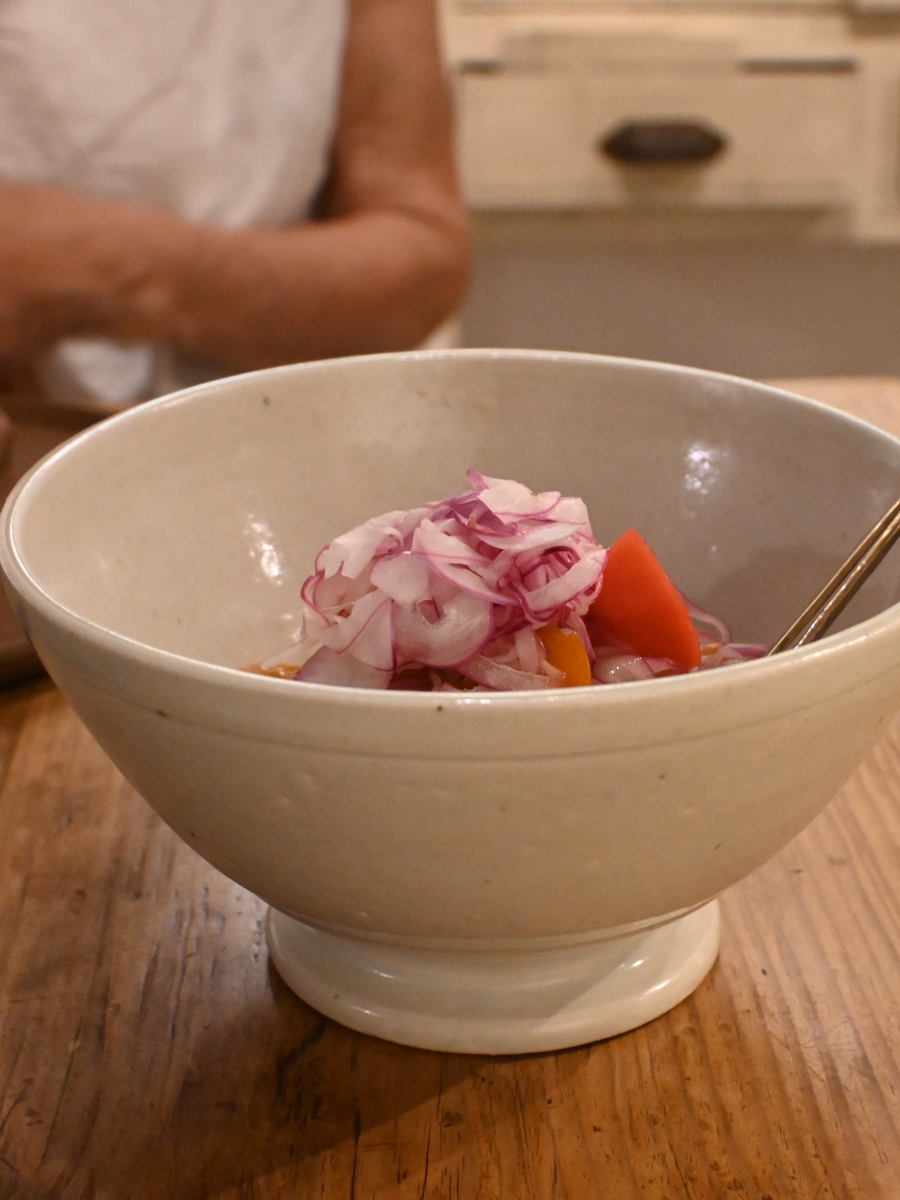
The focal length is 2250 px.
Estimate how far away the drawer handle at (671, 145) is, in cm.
153.5
